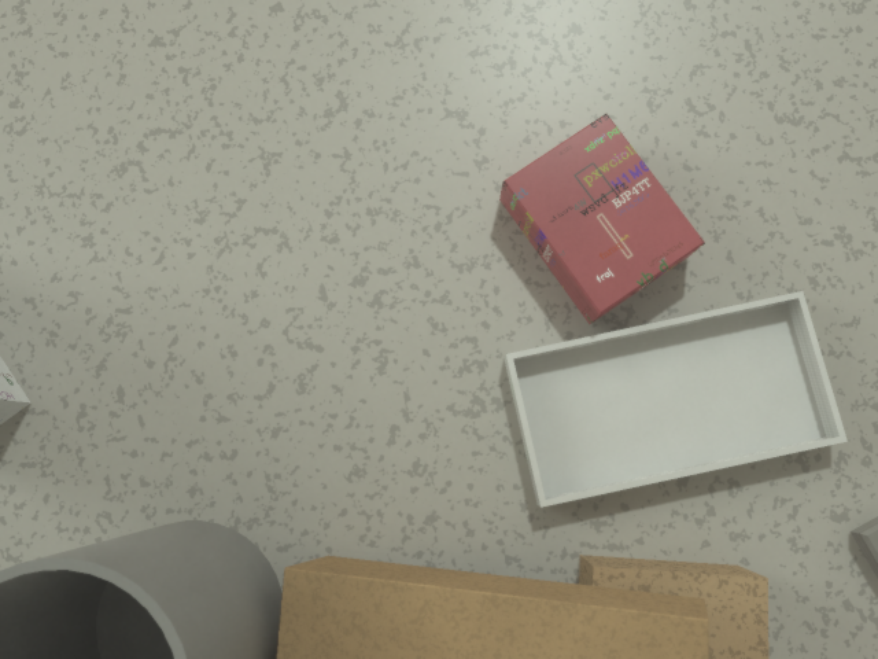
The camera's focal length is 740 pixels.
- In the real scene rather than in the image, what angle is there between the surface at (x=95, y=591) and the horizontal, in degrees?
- 90°
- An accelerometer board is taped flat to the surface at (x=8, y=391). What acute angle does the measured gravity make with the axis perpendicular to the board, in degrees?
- 90°
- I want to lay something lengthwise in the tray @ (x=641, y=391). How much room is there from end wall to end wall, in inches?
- 4.6 inches
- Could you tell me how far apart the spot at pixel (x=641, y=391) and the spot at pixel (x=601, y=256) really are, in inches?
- 2.3 inches
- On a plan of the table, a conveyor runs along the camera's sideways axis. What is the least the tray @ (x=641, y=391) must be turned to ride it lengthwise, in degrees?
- 12°
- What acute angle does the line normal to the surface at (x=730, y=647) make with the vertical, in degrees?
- 0°
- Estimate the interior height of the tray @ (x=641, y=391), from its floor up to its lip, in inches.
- 0.4 inches
